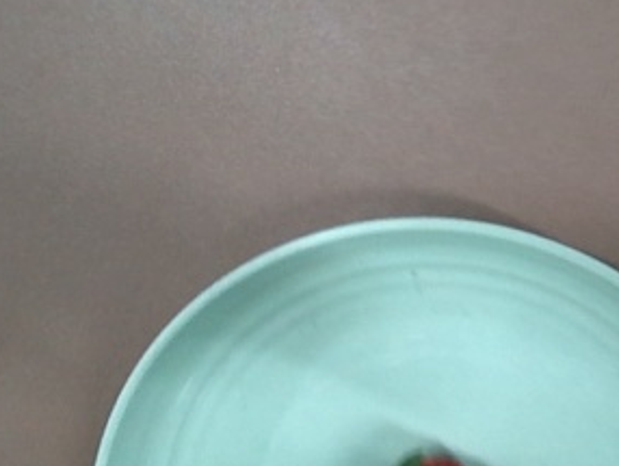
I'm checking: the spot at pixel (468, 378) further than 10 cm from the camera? Yes.
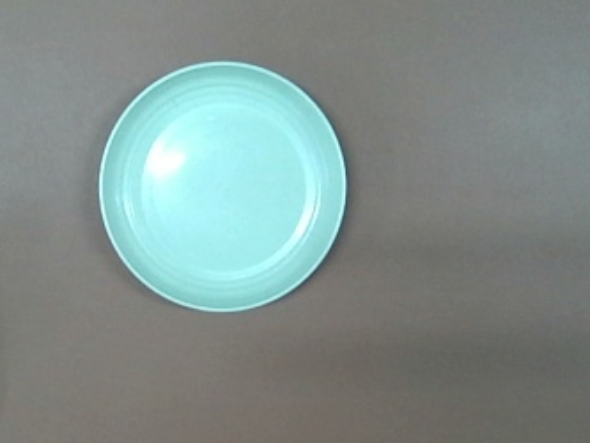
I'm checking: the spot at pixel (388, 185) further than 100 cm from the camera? No.
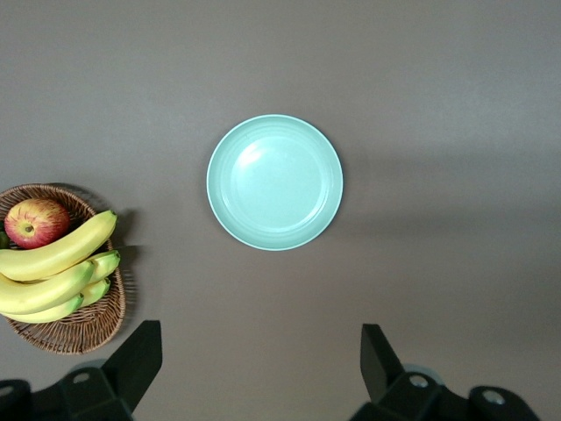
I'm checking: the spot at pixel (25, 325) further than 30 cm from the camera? Yes.
